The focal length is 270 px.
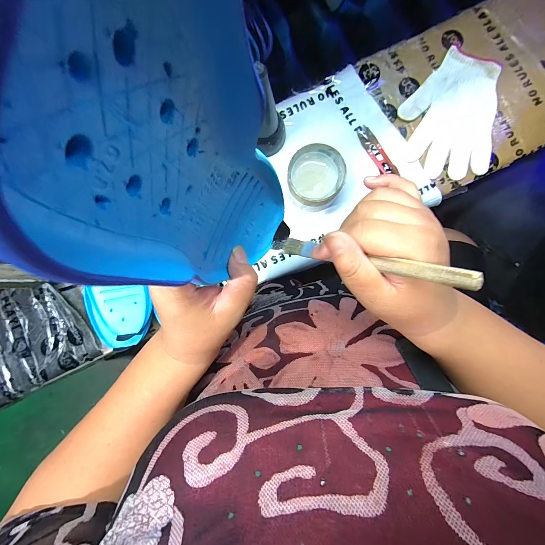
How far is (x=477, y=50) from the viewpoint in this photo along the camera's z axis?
43.6cm

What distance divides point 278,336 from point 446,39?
536 millimetres

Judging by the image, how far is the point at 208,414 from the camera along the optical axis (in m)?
0.18

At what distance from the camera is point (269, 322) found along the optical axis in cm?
29.9

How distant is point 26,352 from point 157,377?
363 mm

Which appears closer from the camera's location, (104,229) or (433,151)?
(104,229)

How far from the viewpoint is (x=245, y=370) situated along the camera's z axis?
0.26m

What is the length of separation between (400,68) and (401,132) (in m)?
0.10

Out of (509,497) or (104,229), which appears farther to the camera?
(509,497)

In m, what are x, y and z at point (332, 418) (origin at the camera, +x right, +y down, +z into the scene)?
(0.037, 0.089, 0.167)

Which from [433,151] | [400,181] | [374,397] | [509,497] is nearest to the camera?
[509,497]

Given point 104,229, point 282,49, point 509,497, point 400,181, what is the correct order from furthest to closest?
point 282,49 → point 400,181 → point 509,497 → point 104,229

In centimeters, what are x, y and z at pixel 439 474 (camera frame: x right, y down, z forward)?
(8.5, 10.2, 13.8)

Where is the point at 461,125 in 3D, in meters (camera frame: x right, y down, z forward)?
(0.295, -0.230, 0.427)

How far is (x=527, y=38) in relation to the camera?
430 millimetres

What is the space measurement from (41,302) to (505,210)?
2.831ft

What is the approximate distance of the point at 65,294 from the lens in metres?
0.45

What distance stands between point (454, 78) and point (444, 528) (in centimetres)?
55.4

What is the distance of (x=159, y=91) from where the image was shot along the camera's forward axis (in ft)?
0.23

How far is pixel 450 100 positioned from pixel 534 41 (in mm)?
162

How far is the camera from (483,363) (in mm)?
205

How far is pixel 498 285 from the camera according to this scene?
1.979 ft

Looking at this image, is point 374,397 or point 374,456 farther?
point 374,397
